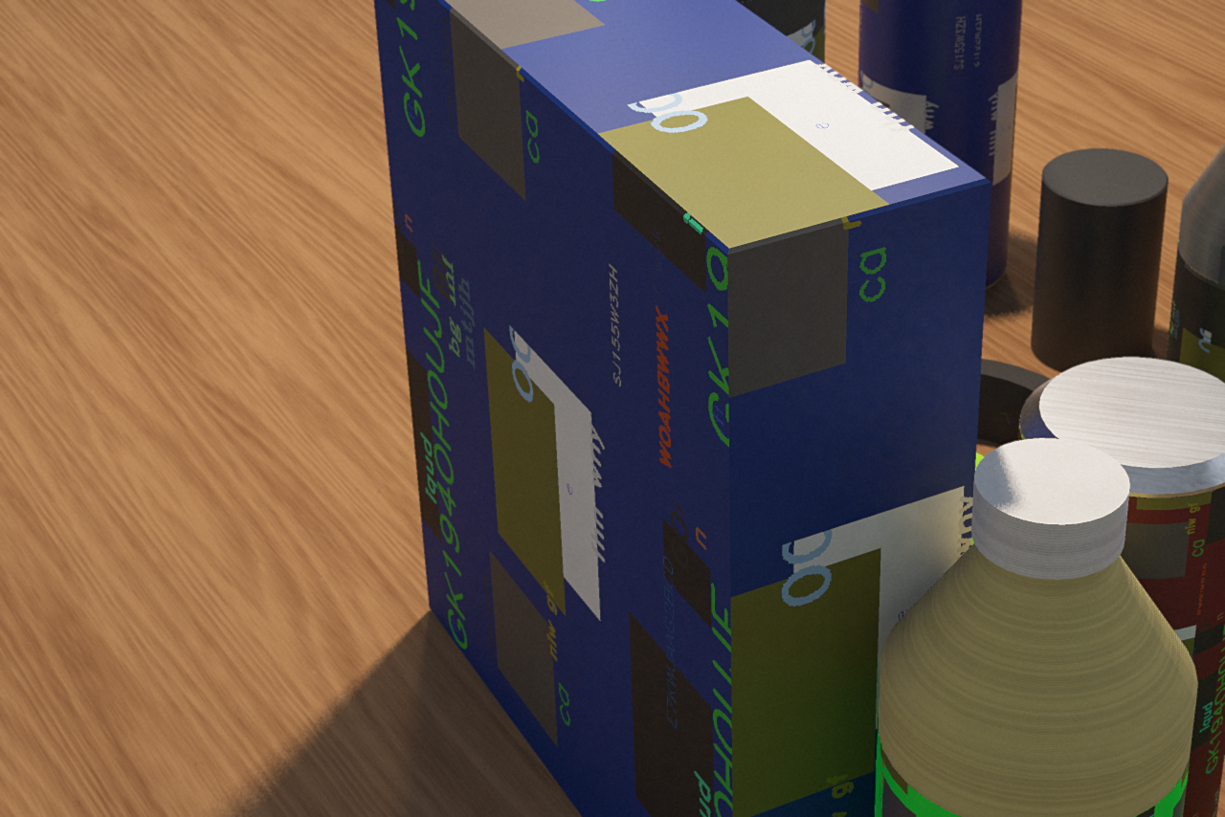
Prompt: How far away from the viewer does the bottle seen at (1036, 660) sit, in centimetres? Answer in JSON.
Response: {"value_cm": 48.0}

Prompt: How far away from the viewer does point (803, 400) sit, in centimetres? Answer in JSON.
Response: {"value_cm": 48.7}

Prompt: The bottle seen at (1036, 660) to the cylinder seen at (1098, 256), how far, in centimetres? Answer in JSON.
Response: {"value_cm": 32.3}

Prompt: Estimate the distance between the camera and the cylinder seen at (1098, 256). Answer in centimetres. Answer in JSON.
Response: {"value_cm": 78.0}

